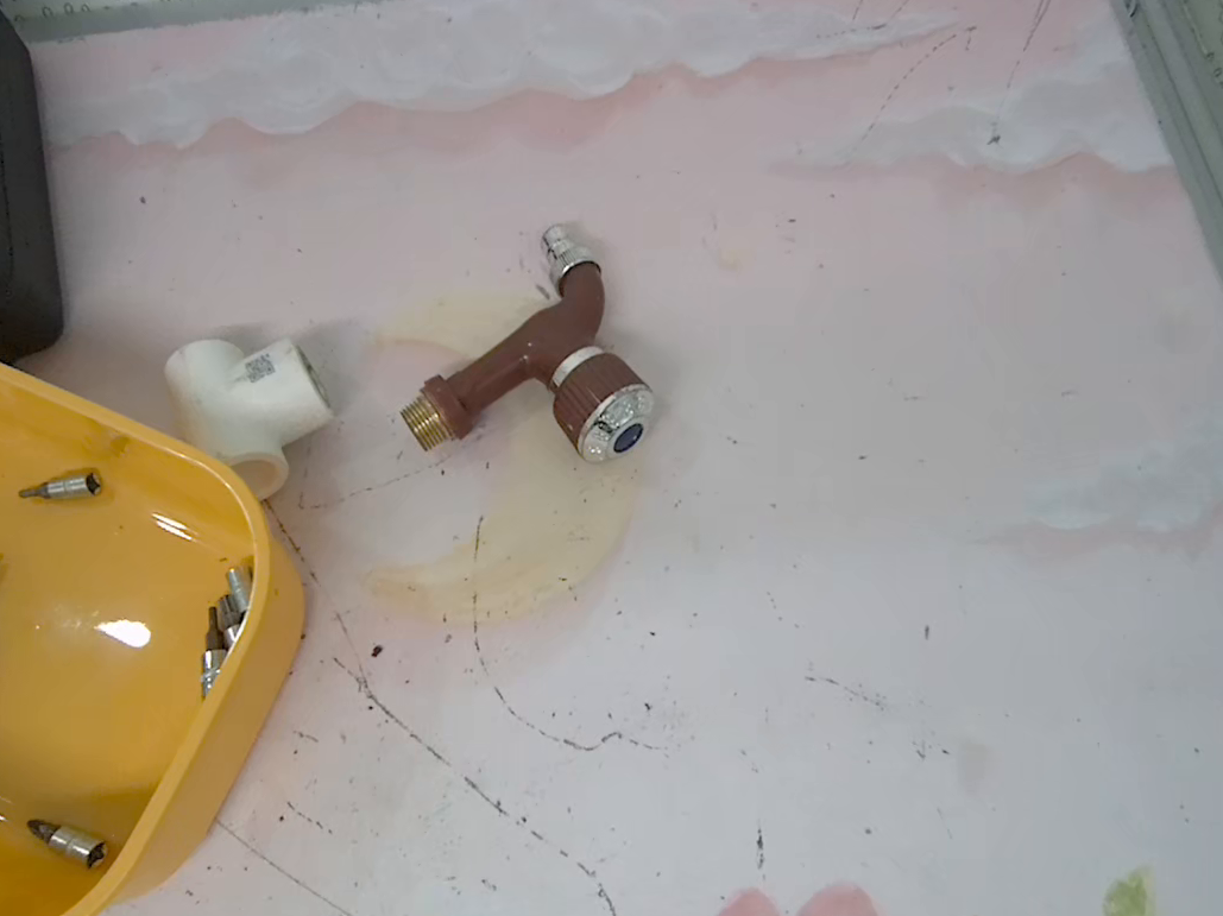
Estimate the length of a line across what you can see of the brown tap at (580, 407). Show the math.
Real span ~ 7.3 cm
Edge pixels: (499, 342), (630, 447)
Apparent span = sqrt((630 - 499)**2 + (447 - 342)**2) = 168 px
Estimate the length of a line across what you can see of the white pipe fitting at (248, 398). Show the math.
Real span ~ 5.9 cm
Edge pixels: (184, 346), (298, 438)
Apparent span = sqrt((298 - 184)**2 + (438 - 346)**2) = 146 px
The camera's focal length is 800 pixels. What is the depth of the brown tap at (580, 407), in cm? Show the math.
Depth = focal length * real span / apparent span = 800 * 7.3 / 168 = 34.8 cm
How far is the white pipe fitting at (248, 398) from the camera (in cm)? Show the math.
Depth = focal length * real span / apparent span = 800 * 5.9 / 146 = 32.3 cm
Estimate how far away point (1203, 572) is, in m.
0.32
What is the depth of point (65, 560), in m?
0.34
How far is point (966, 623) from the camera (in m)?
0.32
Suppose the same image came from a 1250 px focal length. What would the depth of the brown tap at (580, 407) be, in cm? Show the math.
Depth = focal length * real span / apparent span = 1250 * 7.3 / 168 = 54.3 cm
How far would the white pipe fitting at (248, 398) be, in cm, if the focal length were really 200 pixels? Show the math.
Depth = focal length * real span / apparent span = 200 * 5.9 / 146 = 8.1 cm
